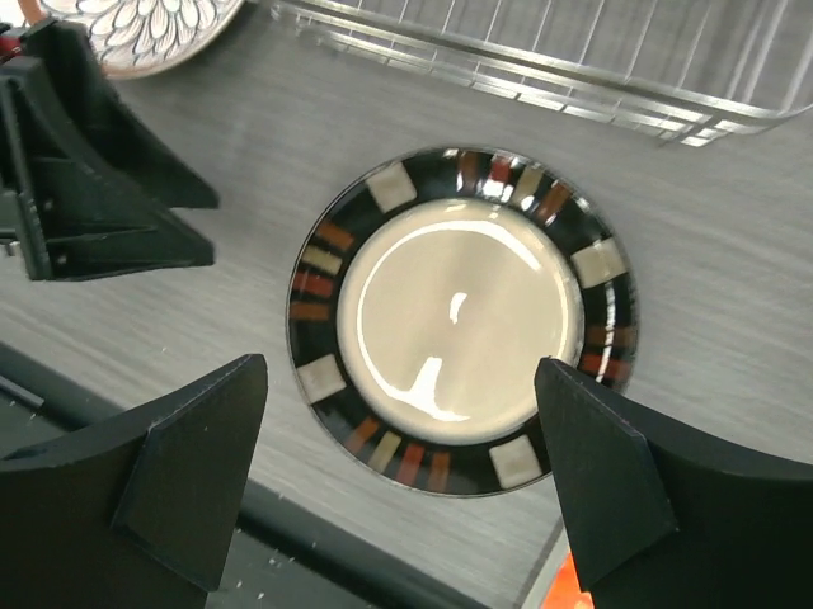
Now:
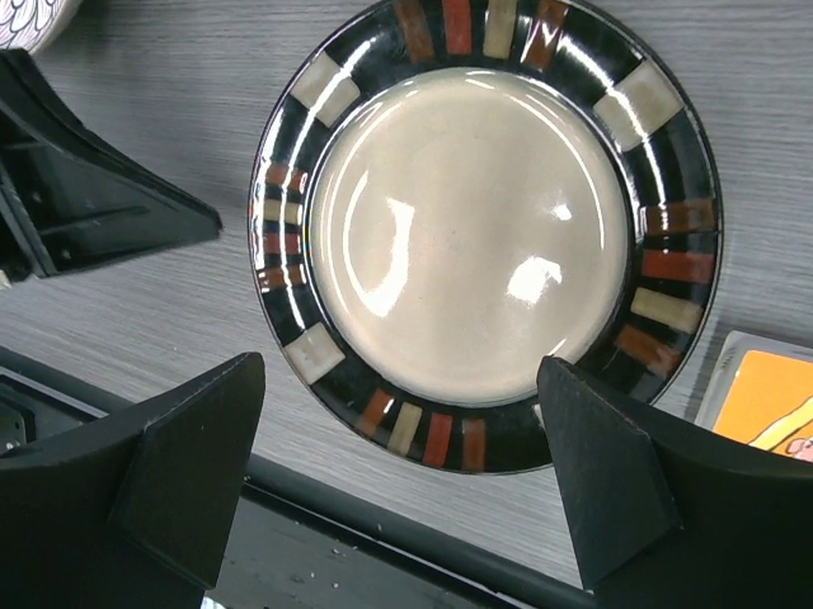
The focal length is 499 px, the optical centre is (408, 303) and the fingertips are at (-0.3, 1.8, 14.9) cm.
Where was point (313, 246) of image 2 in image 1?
[341, 294]
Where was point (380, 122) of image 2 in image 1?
[422, 220]
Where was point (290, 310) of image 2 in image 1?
[309, 339]
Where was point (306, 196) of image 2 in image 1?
[349, 255]
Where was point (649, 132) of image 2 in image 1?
[605, 280]
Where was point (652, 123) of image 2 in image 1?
[609, 275]
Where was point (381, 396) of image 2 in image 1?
[369, 423]
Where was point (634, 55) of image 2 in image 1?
[605, 231]
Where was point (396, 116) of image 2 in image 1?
[433, 220]
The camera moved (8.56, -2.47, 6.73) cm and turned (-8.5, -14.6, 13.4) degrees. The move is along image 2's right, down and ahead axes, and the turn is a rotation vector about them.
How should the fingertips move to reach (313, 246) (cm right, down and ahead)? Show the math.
Match in image 1: (341, 294)
Lens distortion: small
Corrected for the turn = (341, 294) rotated by (8.5, 14.6, -13.4) degrees = (459, 221)
Disparity in x = 459 - 313 = 146 px
Pixels from centre = 459 - 408 = 51 px
Depth = (focal length · move right - pixels from centre · move ahead) / disparity = (499 · 8.56 - 51 · 6.73) / 146 = (4271.44 - 343.23) / 146 = 3928.21 / 146 = 26.9 cm
Right of the camera = (x - centre x) · depth / focal length = (313 - 408) · 26.9 / 499 = -5.1 cm
Down from the camera = (y - centre y) · depth / focal length = (246 - 303) · 26.9 / 499 = -3.1 cm
Offset = (right, down, depth) - fingertips = (-5.1, -3.1, 26.9) - (-0.3, 1.8, 14.9) = (-4.8, -4.9, 12.0) cm
Between the fingers? no
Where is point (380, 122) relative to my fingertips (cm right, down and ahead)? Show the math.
Match in image 1: (422, 220)
Lens distortion: small
Corrected for the turn = (422, 220) rotated by (8.5, 14.6, -13.4) degrees = (524, 121)
Disparity in x = 524 - 380 = 144 px
Pixels from centre = 524 - 408 = 116 px
Depth = (focal length · move right - pixels from centre · move ahead) / disparity = (499 · 8.56 - 116 · 6.73) / 144 = (4271.44 - 780.68) / 144 = 3490.76 / 144 = 24.2 cm
Right of the camera = (x - centre x) · depth / focal length = (380 - 408) · 24.2 / 499 = -1.4 cm
Down from the camera = (y - centre y) · depth / focal length = (122 - 303) · 24.2 / 499 = -8.8 cm
Offset = (right, down, depth) - fingertips = (-1.4, -8.8, 24.2) - (-0.3, 1.8, 14.9) = (-1.1, -10.6, 9.3) cm
Between the fingers? no
